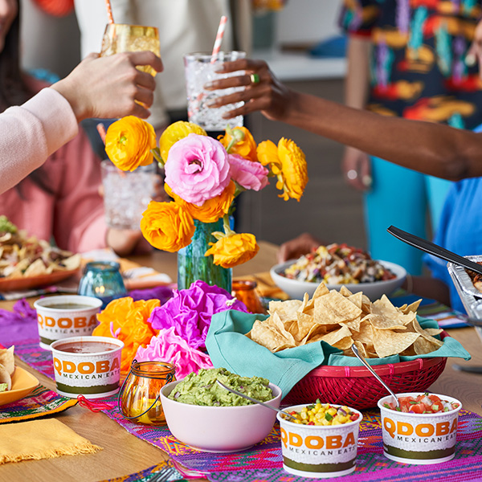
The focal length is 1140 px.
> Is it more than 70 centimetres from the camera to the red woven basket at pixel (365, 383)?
Yep.
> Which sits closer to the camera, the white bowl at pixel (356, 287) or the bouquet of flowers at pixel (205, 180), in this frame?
The bouquet of flowers.
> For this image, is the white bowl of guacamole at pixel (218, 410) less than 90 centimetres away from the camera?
Nope.
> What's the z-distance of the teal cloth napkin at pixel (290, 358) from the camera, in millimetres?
~1482 millimetres.
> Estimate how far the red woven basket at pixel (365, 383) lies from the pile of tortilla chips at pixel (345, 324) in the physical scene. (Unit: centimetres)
~8.3 centimetres.
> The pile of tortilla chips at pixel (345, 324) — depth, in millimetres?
~1509 millimetres.
